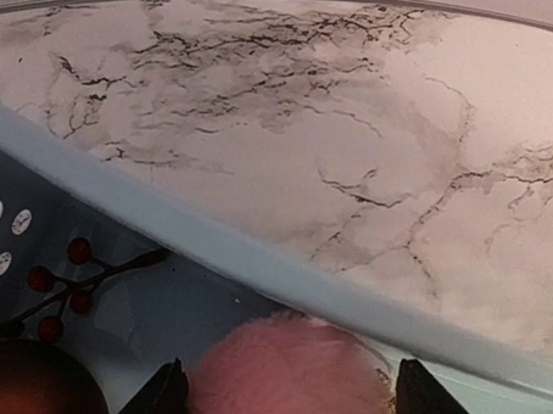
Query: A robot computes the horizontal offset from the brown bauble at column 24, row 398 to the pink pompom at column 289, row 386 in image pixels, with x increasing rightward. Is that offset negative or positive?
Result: positive
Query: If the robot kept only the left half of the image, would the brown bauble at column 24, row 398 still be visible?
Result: yes
